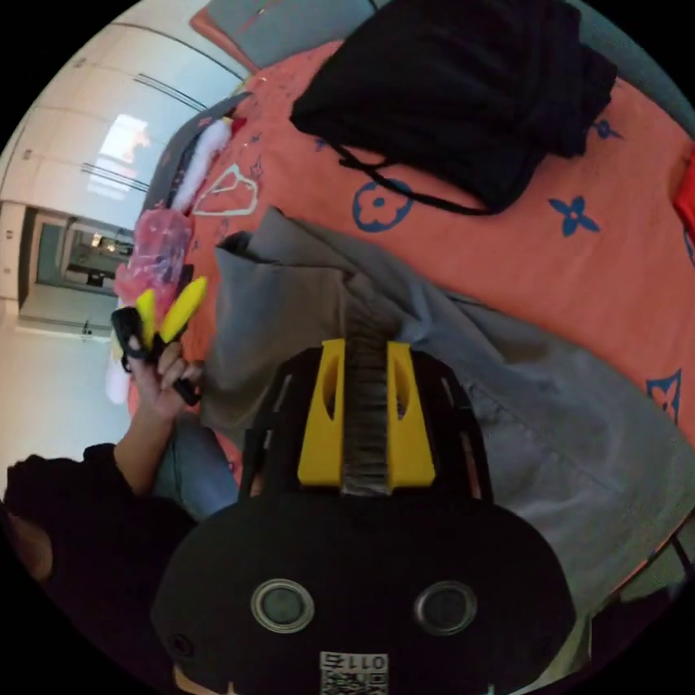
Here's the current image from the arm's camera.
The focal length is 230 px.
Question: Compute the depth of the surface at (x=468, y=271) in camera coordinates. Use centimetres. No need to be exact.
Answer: around 19 cm

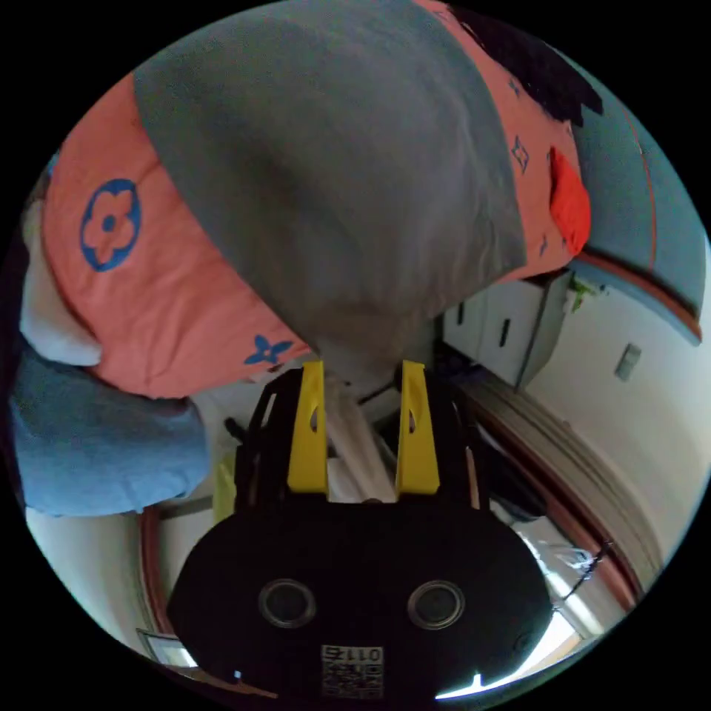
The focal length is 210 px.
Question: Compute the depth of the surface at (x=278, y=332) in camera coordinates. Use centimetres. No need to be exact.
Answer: around 15 cm

